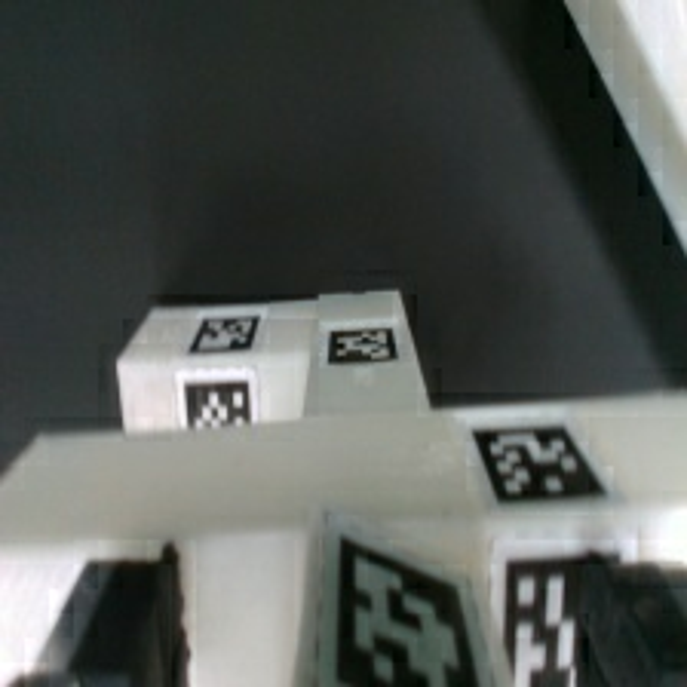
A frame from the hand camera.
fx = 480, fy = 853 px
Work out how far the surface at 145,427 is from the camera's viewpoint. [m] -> 0.153
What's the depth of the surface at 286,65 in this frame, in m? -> 0.167
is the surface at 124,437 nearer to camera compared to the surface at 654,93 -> yes
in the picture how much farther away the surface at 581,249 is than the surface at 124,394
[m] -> 0.026
